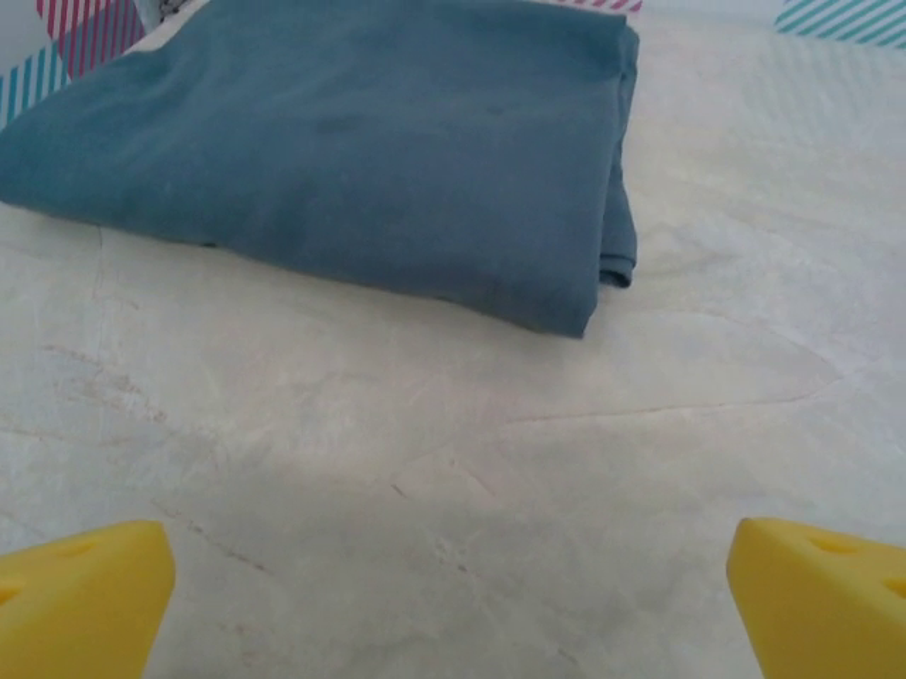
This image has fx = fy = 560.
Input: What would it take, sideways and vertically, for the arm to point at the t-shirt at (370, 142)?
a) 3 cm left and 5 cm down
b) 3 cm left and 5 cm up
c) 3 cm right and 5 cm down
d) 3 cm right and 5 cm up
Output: b
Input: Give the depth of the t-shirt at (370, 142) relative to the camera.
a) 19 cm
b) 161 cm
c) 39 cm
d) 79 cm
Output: a
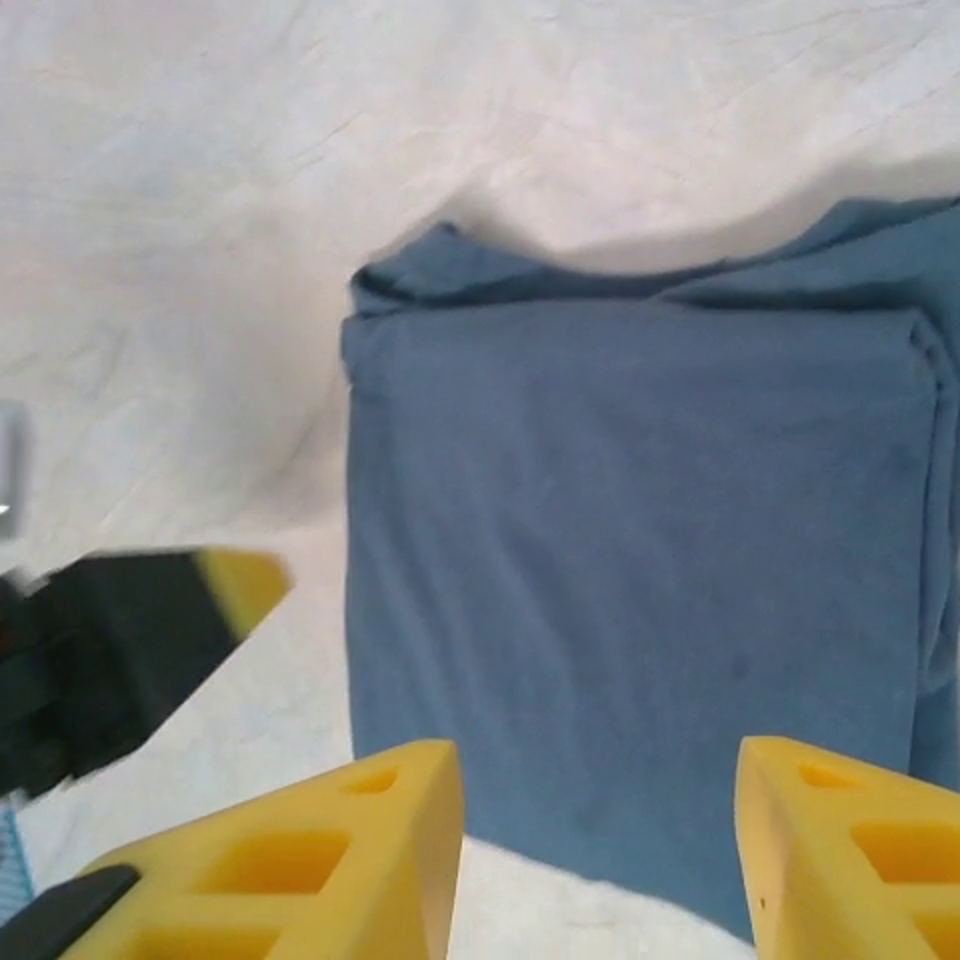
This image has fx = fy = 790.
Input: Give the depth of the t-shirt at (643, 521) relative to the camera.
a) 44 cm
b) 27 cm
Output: b
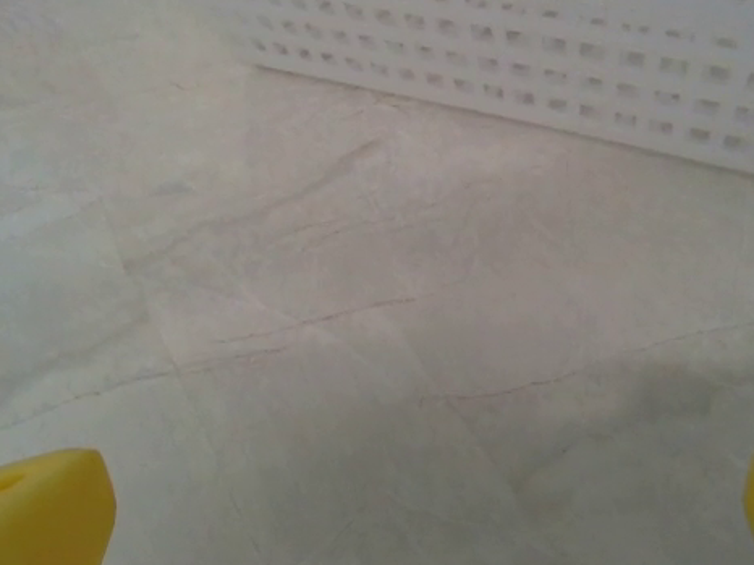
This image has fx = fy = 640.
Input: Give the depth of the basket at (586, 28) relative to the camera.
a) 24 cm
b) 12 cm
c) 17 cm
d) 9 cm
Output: c
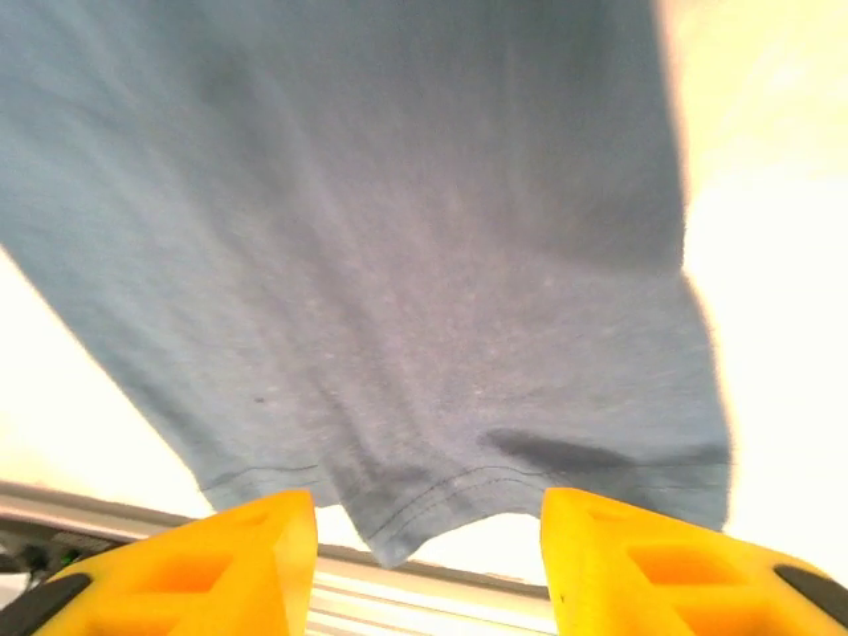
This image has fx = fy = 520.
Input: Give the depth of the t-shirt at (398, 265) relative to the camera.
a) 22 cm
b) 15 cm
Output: b
